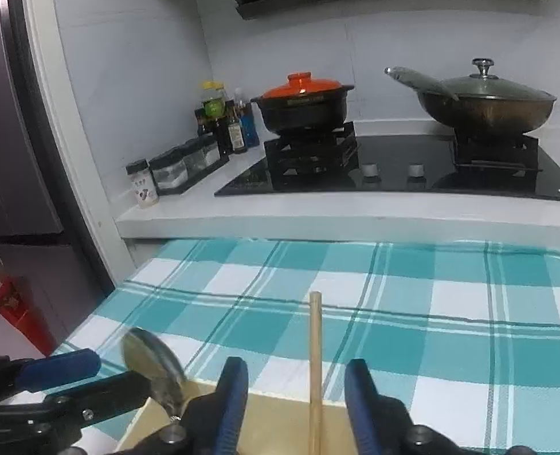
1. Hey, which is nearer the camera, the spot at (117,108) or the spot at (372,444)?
the spot at (372,444)
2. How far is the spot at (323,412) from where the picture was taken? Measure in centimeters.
18.4 cm
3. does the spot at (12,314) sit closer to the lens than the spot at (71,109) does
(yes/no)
no
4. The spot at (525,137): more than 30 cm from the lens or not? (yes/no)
yes
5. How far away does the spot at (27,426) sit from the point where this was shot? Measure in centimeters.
8.8 cm
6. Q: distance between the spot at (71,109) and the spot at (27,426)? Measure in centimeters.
76.0 cm
